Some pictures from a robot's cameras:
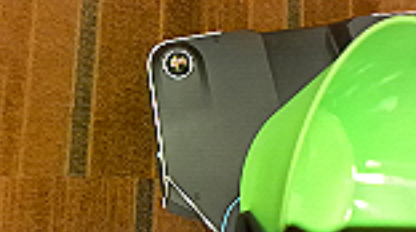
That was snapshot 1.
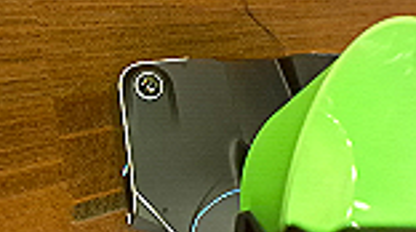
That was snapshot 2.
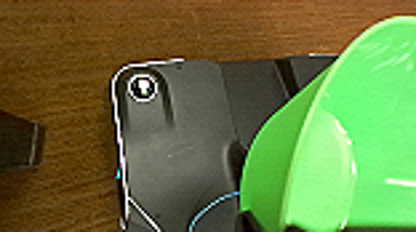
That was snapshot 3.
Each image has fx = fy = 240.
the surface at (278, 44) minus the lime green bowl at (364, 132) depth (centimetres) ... 58.3
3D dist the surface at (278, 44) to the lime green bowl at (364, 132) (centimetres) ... 64.0
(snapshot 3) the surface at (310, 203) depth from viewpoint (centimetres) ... 16.8
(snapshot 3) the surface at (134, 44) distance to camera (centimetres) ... 67.4
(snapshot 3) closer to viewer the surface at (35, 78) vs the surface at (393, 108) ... surface at (393, 108)
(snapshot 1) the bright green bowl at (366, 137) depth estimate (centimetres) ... 17.3
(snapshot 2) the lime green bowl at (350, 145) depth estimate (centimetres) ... 18.0
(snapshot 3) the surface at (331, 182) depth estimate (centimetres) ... 17.4
